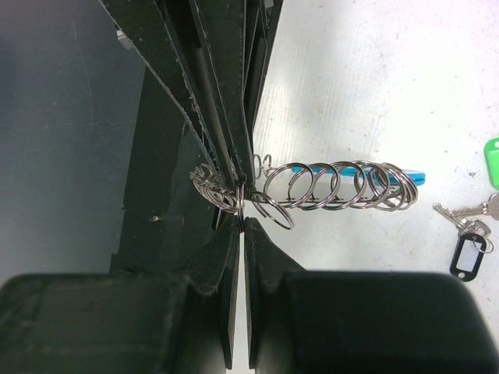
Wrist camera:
### Which side of the image should the black oblong tag move toward to become horizontally centred?
Left

### right or left: the green-tagged key seen at (x=491, y=149) position relative to gripper in the photo?
Right

### State which side of the image the silver key seen at (x=489, y=208) should be moved toward to align with the gripper.
Left

### is the green-tagged key seen at (x=491, y=149) down or up from the black oblong tag in the photo? one word answer
Up

### To bring the green-tagged key seen at (x=491, y=149) over to the silver key seen at (x=489, y=208), does the robot need to move it down or up in the image?
Down

